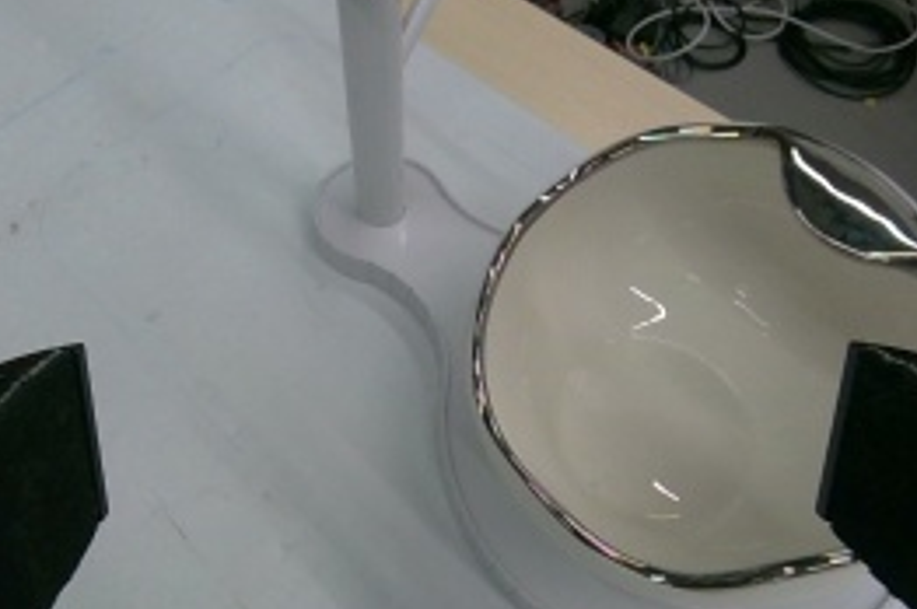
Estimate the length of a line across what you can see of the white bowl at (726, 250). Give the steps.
True size ~ 12.2 cm
Edge pixels: (578, 550), (844, 151)
Apparent size = sqrt((844 - 578)**2 + (550 - 151)**2) = 480 px
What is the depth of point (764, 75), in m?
1.25
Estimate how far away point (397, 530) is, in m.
0.27
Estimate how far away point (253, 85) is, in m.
0.38
